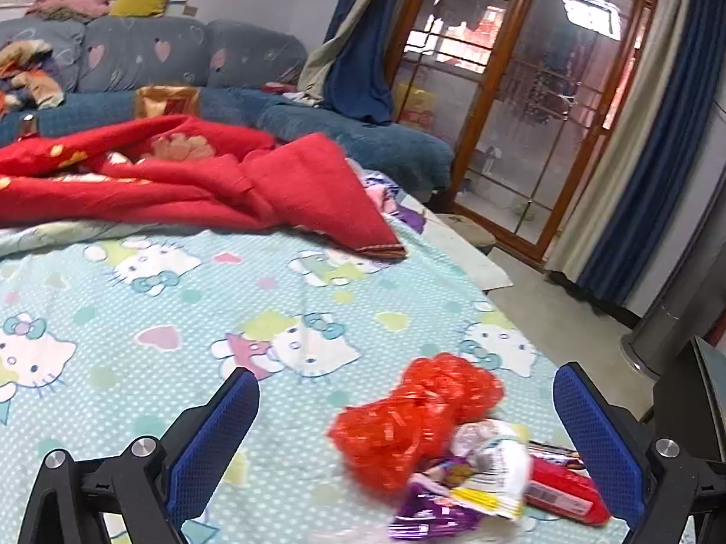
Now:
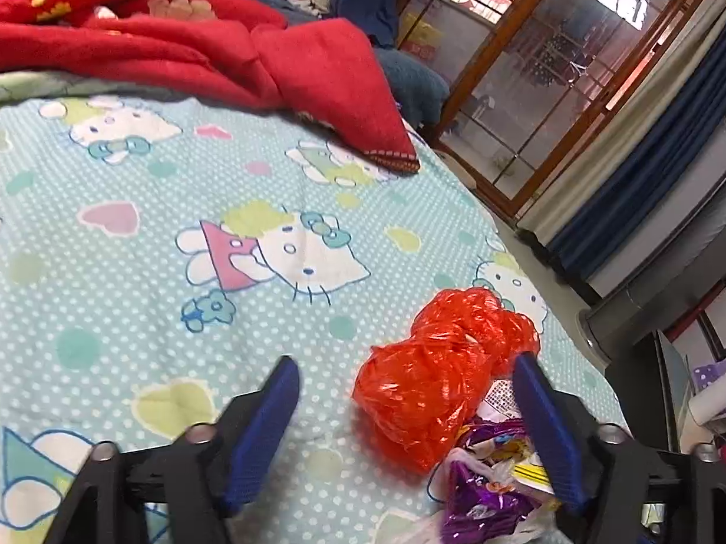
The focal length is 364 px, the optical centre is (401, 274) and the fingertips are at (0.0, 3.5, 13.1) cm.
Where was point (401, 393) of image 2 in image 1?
[363, 439]
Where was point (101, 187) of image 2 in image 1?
[148, 315]
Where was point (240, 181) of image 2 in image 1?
[253, 297]
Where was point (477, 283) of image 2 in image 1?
[462, 345]
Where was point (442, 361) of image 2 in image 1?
[400, 413]
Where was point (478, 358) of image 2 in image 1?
[435, 408]
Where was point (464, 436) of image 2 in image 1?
[430, 466]
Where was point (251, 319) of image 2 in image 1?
[269, 400]
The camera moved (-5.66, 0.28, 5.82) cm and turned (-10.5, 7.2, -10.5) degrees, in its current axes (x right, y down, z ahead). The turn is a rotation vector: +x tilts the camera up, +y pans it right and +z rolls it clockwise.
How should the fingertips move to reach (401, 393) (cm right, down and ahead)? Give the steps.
In image 1: (363, 439)
Lens distortion: small
With the camera's turn undone = (363, 439) rotated by (10.5, -7.2, 10.5) degrees = (297, 354)
Disparity in x = 297 - 401 = -104 px
Pixels from centre = 297 - 401 = -104 px
Depth = (focal length × move right - pixels from centre × move ahead) / disparity = (364 × (-5.66) - (-104) × 5.82) / (-104) = (-2060.24 - (-605.28)) / (-104) = -1454.96 / (-104) = 14.0 cm
Right of the camera ≈ 0.0 cm
Down from the camera ≈ 4.8 cm
From the fingertips = (right, down, depth) - fingertips = (0.0, 4.8, 14.0) - (0.0, 3.5, 13.1) = (0.0, 1.3, 0.9) cm
Between the fingers? maybe
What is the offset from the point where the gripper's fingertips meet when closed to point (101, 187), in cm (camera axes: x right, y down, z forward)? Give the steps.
In image 1: (148, 315)
Lens distortion: too large to triangulate
Estimated depth ≈ 15.6 cm
Right of the camera ≈ -17.8 cm
Down from the camera ≈ -5.1 cm
From the fingertips = (right, down, depth) - fingertips = (-17.8, -5.1, 15.6) - (0.0, 3.5, 13.1) = (-17.8, -8.6, 2.5) cm
Between the fingers? no
